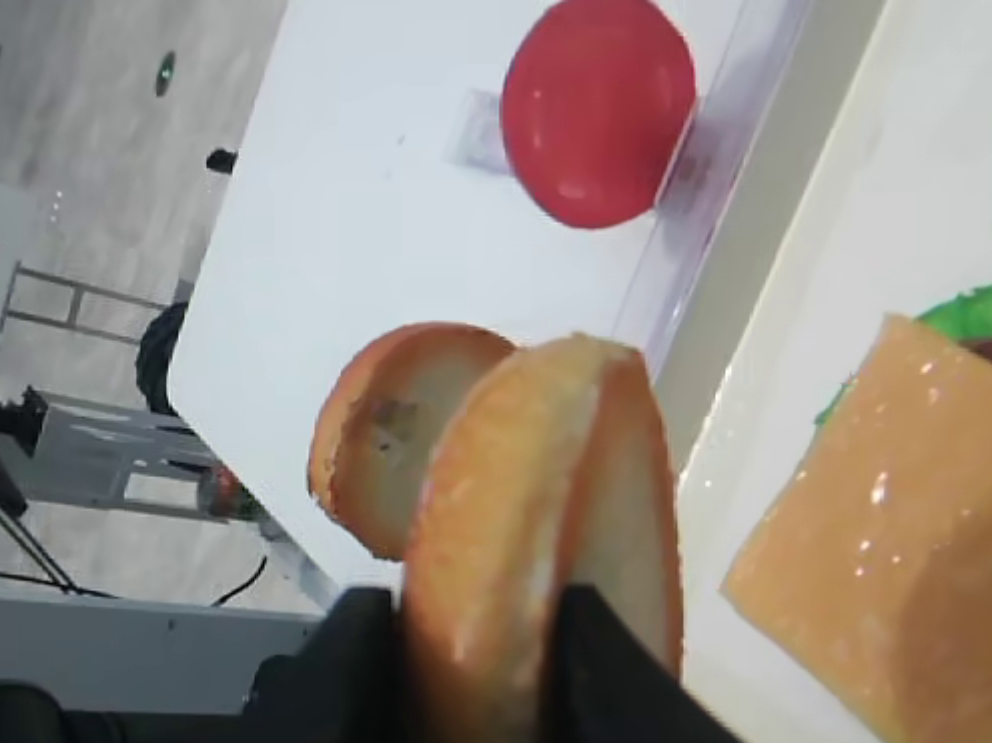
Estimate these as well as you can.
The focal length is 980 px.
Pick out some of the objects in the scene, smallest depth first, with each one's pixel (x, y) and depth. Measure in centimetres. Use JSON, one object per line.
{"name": "red round object", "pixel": [598, 99], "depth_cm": 33.5}
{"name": "white tray", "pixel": [355, 209], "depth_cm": 56.1}

